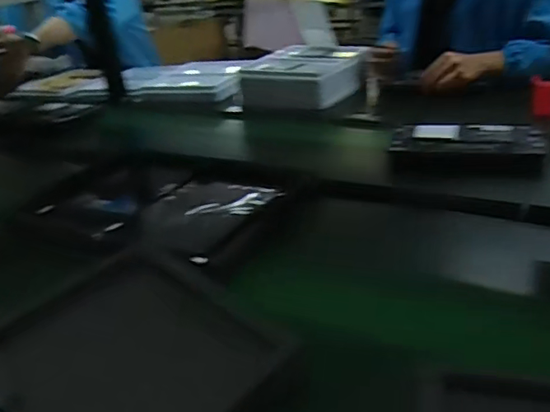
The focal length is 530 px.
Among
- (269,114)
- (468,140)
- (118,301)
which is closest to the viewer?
(118,301)

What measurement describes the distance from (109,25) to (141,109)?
0.23 m

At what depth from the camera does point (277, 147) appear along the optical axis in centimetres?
139.0

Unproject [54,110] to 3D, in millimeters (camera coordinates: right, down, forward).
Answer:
(-609, -263, 1476)

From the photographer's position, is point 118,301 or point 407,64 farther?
point 407,64

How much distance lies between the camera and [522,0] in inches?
47.19

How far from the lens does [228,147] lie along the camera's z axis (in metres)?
1.47

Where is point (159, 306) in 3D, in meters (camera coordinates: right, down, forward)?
(-0.131, 0.114, 0.604)

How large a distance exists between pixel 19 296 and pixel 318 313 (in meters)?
0.42

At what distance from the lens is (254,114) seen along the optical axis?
1.36 meters

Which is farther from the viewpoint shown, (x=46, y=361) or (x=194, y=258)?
(x=194, y=258)

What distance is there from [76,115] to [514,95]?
110.3 centimetres

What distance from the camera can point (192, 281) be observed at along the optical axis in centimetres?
63.3

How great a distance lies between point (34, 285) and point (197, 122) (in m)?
0.81

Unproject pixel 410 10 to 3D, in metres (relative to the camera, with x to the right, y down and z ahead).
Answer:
(0.343, -0.495, 1.351)

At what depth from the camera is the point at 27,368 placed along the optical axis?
53.6cm

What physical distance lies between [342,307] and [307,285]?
0.169 feet

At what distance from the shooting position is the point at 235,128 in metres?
1.45

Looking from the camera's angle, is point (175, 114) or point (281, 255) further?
point (175, 114)

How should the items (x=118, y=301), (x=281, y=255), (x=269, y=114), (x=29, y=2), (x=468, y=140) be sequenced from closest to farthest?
(x=118, y=301), (x=281, y=255), (x=468, y=140), (x=269, y=114), (x=29, y=2)

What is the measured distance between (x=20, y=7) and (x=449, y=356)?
2.65m

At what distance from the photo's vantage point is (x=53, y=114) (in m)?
1.48

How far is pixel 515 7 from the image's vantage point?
3.999 feet
